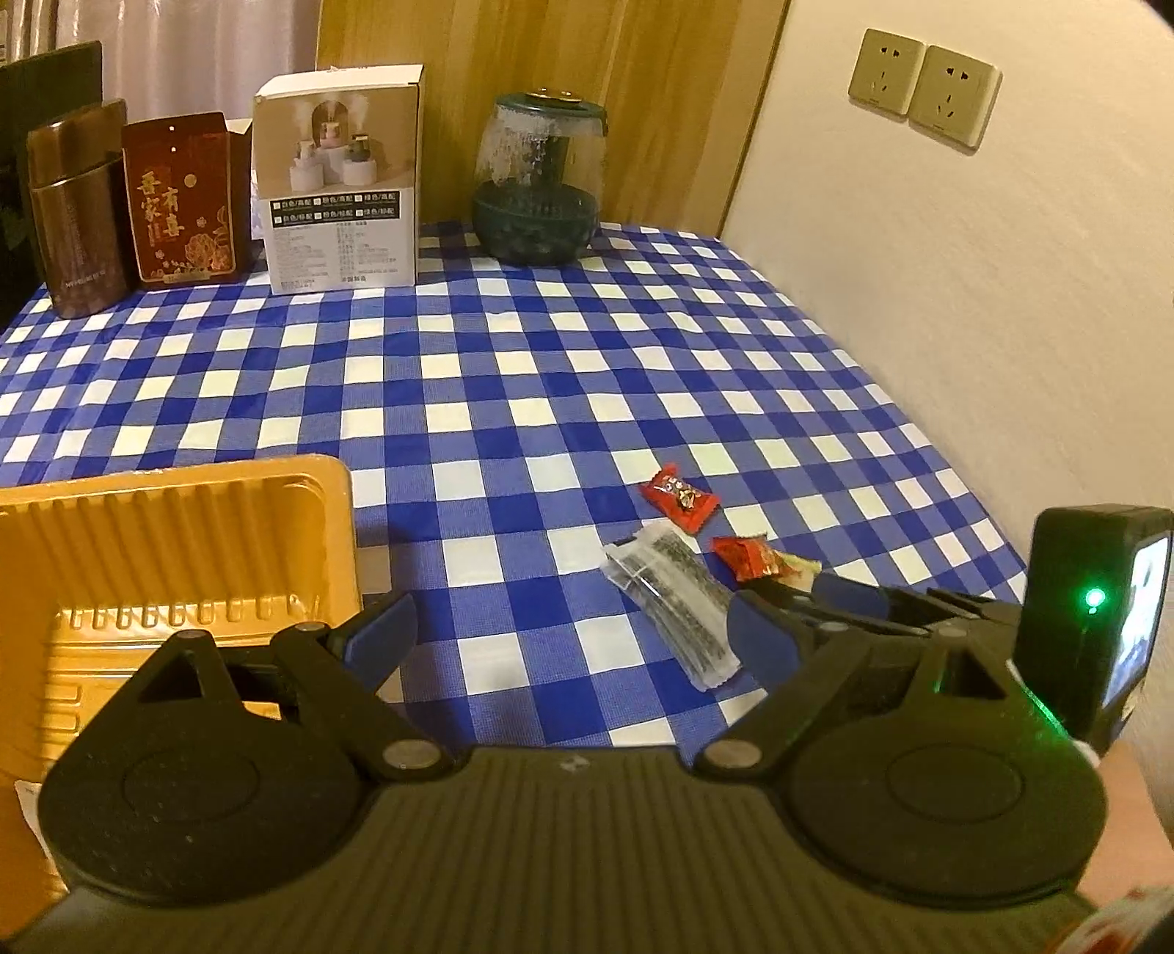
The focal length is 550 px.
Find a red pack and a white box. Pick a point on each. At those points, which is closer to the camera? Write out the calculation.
Red pack: at (687, 505), depth ~ 30.3 cm
White box: at (336, 137), depth ~ 33.5 cm
Compare the depths: 30.3 < 33.5
Closer: red pack
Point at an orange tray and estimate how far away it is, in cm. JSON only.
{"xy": [238, 551], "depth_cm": 21.1}
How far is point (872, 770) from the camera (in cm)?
5.1
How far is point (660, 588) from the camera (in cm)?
25.0
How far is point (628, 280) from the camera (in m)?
0.52
